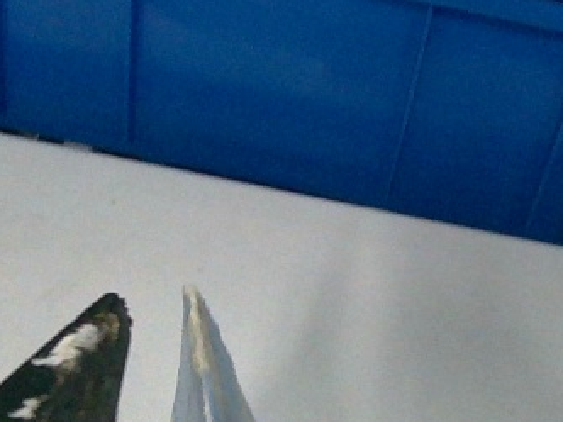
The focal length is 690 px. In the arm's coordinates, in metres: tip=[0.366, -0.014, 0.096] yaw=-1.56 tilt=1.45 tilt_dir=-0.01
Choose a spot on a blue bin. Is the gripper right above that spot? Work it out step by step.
Blue bin: at (177, 17)
Going straight down, the gripper lands: below the picture
Offset right in the picture ~ -0.094 m
Offset up in the picture ~ 0.337 m
Picture right, in the arm's axes = (cos(yaw), sin(yaw)) = (cos(-1.56), sin(-1.56)) = (0.011, -1.000)
Picture up, in the arm's axes = (-sin(yaw), cos(yaw)) = (1.000, 0.011)
Move = offset right * picture right + offset up * picture up = -0.094 * (0.011, -1.000) + 0.337 * (1.000, 0.011) = (0.336, 0.098) m
New position = tip + move = (0.366, -0.014) + (0.336, 0.098) = (0.702, 0.084) m
Distance to move = sqrt(0.336**2 + 0.098**2) = 0.350 m
Lined up (within 0.02 m)? 0.350 >= 0.02, so no
